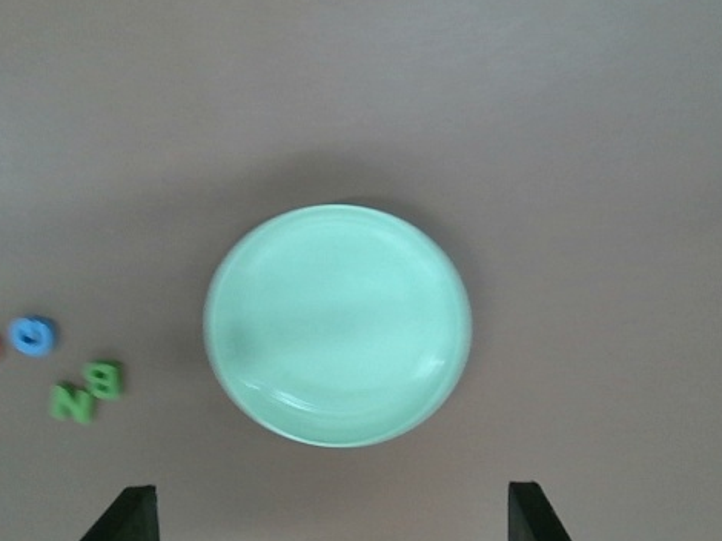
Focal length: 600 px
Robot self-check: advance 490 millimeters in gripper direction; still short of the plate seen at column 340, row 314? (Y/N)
N
